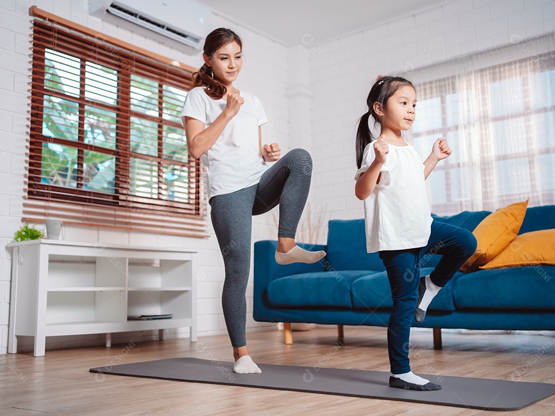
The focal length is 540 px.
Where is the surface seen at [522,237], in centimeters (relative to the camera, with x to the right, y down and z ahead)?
(132, 16, 295)

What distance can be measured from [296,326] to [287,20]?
9.78 ft

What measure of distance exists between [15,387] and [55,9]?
286 cm

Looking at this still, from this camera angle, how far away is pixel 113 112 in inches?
165

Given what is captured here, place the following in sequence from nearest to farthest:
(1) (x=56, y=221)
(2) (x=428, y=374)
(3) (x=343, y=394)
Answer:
(3) (x=343, y=394)
(2) (x=428, y=374)
(1) (x=56, y=221)

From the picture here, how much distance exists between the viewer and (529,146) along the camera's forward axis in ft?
14.9

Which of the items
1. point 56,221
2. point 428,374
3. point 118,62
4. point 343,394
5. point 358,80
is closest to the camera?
point 343,394

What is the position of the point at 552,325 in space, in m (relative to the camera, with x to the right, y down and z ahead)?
(1.30, 0.55, 2.59)

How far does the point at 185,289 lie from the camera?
4017 millimetres

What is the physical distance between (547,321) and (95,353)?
250 centimetres

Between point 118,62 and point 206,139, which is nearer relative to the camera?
point 206,139

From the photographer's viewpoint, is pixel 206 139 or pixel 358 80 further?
pixel 358 80

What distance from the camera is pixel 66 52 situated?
388 cm

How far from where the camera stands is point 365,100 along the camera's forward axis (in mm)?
5636

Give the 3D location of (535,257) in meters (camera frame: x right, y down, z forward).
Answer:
(1.29, 0.25, 2.75)

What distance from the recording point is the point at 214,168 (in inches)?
88.4

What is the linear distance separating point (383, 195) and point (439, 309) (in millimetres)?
1296

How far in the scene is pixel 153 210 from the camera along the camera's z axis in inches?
169

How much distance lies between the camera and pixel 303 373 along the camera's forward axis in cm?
220

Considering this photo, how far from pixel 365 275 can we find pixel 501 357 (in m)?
0.94

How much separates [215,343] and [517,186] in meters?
2.77

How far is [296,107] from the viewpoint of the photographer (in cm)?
588

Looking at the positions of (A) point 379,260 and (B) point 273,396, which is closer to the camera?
(B) point 273,396
